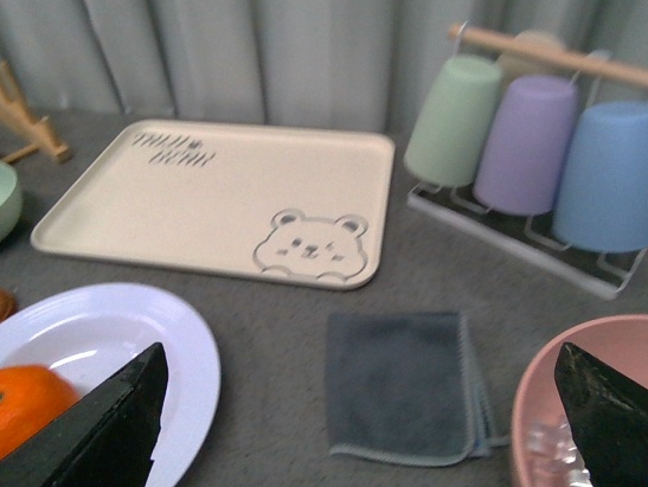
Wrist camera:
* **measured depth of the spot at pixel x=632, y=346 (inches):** 12.2
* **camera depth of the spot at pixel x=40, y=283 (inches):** 18.7
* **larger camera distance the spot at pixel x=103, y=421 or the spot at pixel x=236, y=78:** spot at pixel x=236, y=78
